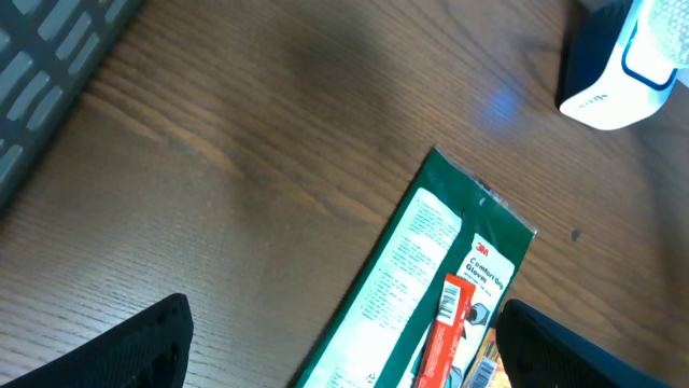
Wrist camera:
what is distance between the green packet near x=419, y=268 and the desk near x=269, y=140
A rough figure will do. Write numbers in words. One hundred sixty-two millimetres.
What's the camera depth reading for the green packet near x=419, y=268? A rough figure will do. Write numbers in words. Two hundred ninety-three millimetres.
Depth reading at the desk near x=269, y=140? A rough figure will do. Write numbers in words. Two hundred seventy-six millimetres.
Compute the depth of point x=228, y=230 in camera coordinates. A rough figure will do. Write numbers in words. Two hundred sixty millimetres.
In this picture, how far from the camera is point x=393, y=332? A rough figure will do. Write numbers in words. Two hundred seventy-nine millimetres.
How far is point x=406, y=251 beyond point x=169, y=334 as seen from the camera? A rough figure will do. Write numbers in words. Two hundred nine millimetres.
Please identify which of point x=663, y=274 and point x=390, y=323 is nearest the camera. Point x=390, y=323.
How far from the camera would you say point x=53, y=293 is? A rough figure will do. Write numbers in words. Two hundred twenty millimetres.
